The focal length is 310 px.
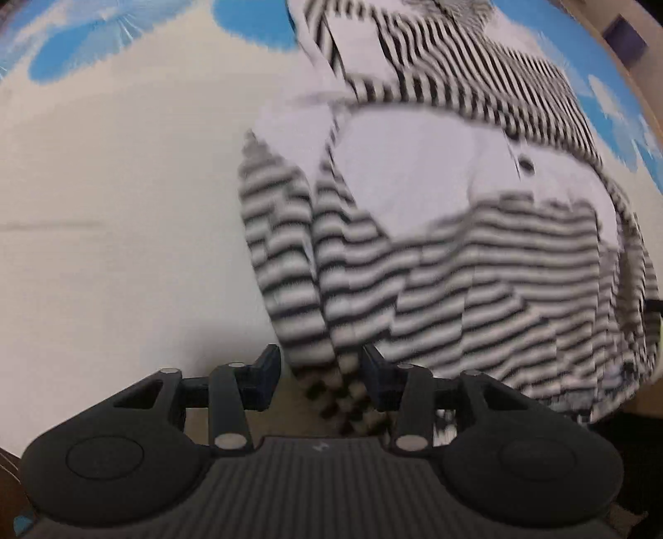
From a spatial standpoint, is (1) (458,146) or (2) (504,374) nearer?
(2) (504,374)

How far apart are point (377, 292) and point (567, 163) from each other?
31.0 cm

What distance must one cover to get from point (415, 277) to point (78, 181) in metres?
0.277

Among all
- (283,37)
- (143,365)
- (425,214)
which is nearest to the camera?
(143,365)

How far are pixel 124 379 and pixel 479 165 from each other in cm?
31.9

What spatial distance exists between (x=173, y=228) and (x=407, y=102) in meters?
0.220

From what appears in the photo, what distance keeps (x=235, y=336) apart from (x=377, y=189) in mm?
137

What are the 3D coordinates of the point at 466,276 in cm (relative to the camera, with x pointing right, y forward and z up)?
(9.9, 19.9, 0.1)

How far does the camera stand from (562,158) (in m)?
0.267

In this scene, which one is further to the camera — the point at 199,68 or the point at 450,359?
the point at 199,68

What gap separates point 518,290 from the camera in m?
0.207

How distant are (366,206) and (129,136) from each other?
8.12 inches

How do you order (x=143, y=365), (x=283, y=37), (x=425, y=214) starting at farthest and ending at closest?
(x=283, y=37)
(x=425, y=214)
(x=143, y=365)

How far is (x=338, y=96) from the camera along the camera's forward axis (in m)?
0.221

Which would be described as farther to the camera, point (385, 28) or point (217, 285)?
point (385, 28)

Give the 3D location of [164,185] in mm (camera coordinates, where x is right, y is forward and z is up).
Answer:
(-118, 200, 68)

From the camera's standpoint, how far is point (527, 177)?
0.774 ft

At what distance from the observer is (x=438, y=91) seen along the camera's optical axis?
9.71 inches

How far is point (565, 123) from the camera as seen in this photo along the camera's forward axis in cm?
29.0

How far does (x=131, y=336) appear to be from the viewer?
0.176 meters

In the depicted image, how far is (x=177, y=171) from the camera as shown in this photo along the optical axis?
0.203 metres

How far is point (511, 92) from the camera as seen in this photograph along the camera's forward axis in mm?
279

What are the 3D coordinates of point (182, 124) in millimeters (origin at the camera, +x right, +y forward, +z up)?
(-116, 212, 125)
